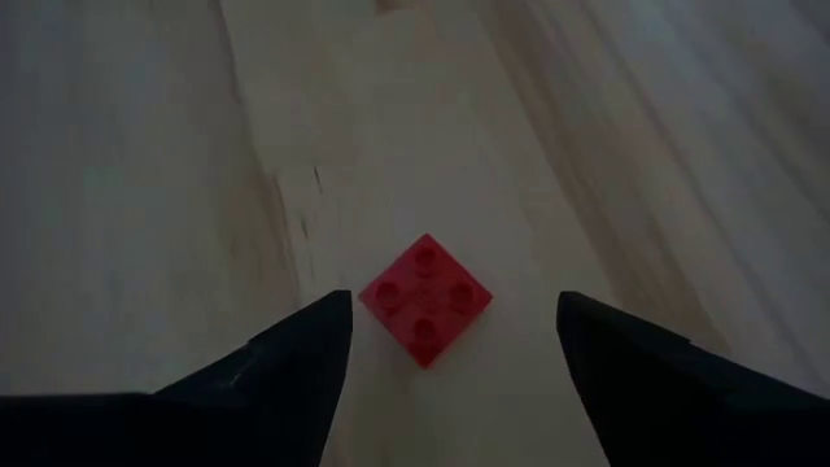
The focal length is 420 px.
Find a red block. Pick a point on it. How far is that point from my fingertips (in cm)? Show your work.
Where the fingertips would meet: pixel (460, 306), depth ≈ 10.9 cm
Red block: pixel (424, 297), depth ≈ 13.5 cm
Forward = object depth − fingertip depth = 13.5 − 10.9 = 2.6 cm
Right of the fingertips ≈ -0.9 cm
Down from the fingertips ≈ 0.1 cm
Straight-line distance = √(forward² + right² + down²) = √(2.6² + (-0.9)² + 0.1²) = 2.8 cm
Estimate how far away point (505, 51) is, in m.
0.191
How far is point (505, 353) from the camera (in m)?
0.148
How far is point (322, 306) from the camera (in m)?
0.093
